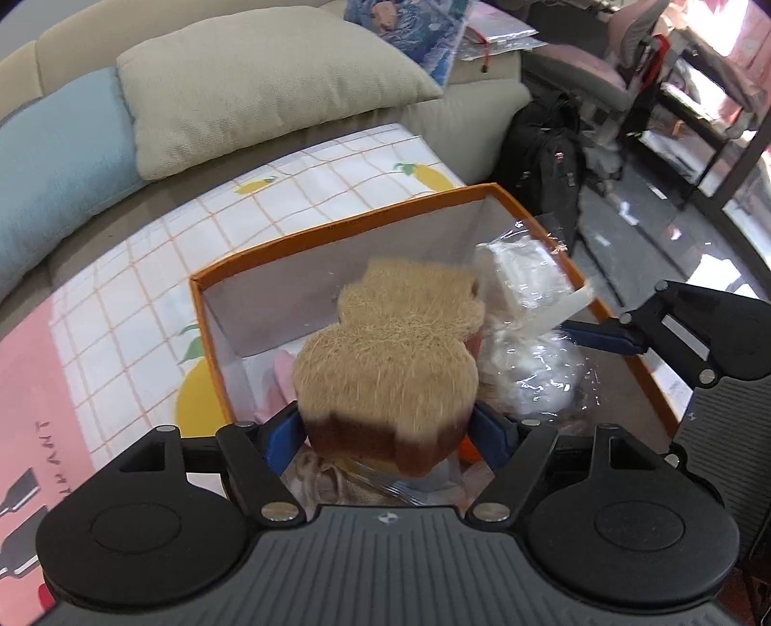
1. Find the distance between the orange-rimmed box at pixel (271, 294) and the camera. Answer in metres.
~0.215 m
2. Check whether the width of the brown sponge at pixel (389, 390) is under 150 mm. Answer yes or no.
yes
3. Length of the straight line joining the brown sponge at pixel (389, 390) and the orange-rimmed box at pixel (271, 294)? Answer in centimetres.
~12.4 cm
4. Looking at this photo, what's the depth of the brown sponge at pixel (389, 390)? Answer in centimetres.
~12.3 cm
